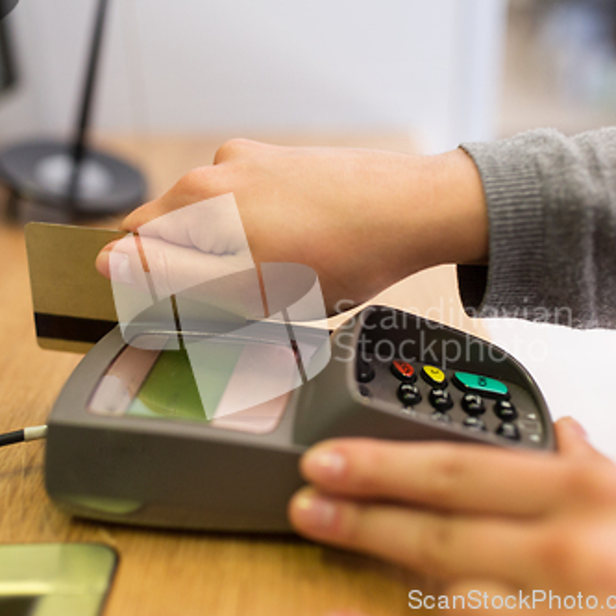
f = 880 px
In the real world, the longest dimension of the payment terminal is about 7 in.
For the payment terminal, the width is 3 in.
The camera sees the terminal keypad numbers at a depth of 13 in.
In the real scene, the payment terminal at pixel (258, 448) and the terminal keypad numbers at pixel (450, 398) are separated by 3 in, point to point.
